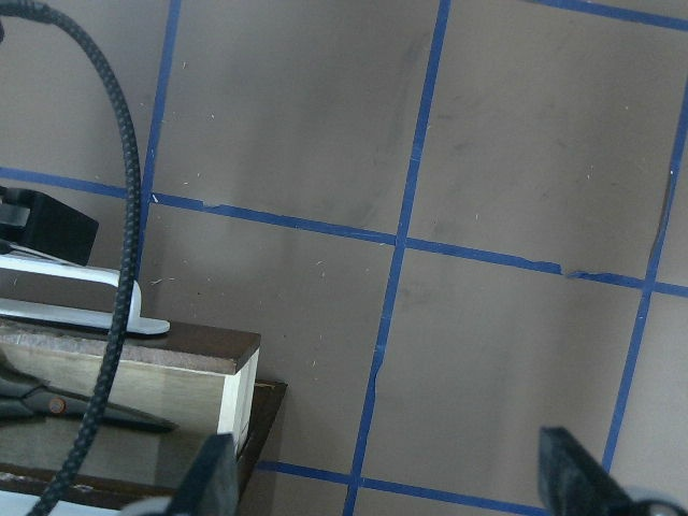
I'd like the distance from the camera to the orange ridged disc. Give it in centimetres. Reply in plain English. I don't see an orange ridged disc.
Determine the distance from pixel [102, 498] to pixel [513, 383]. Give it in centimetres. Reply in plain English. Just about 35.9 cm.
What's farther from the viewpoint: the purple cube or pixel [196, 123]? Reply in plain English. I don't see any purple cube in this image.
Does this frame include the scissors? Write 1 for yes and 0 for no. 1
